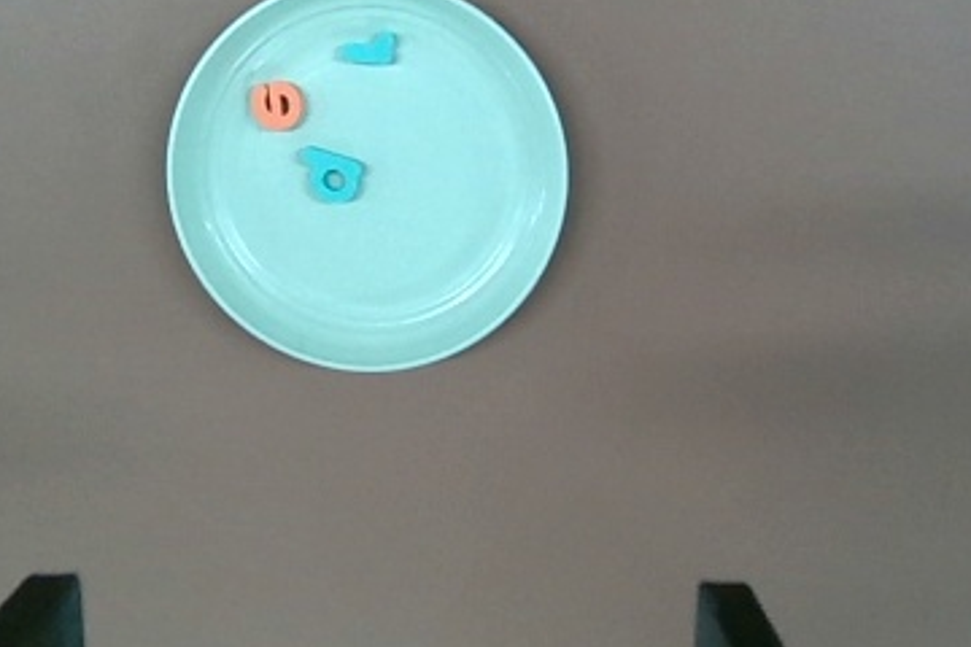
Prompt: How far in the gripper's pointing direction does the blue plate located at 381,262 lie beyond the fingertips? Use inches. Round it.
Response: 15 in

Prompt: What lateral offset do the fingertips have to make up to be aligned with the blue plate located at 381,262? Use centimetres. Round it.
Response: left by 3 cm

